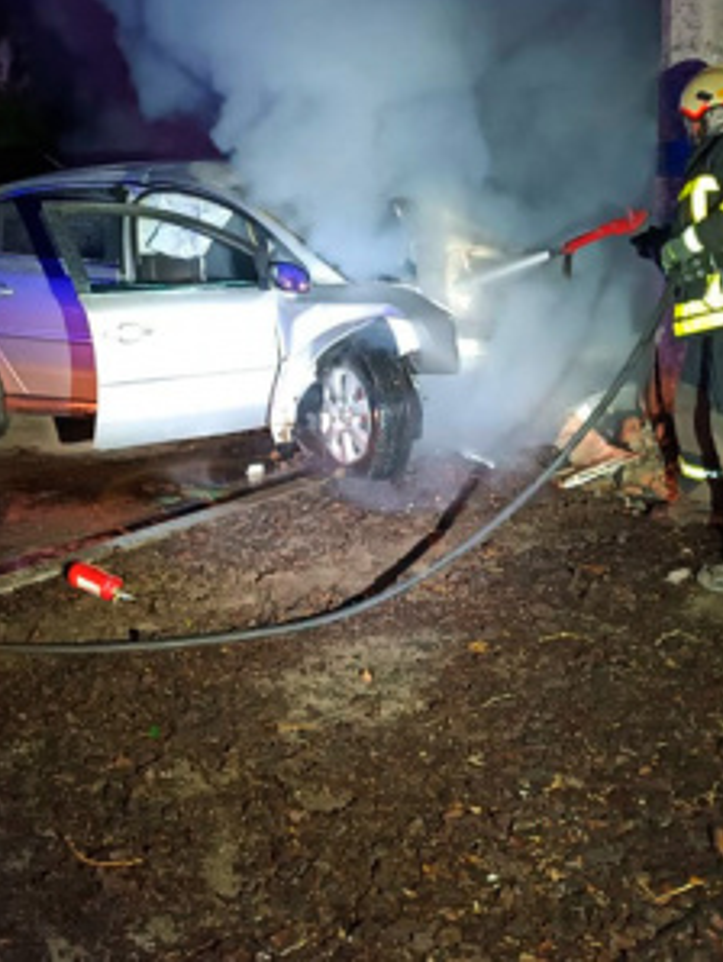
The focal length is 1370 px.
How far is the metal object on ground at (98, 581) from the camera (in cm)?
561.3
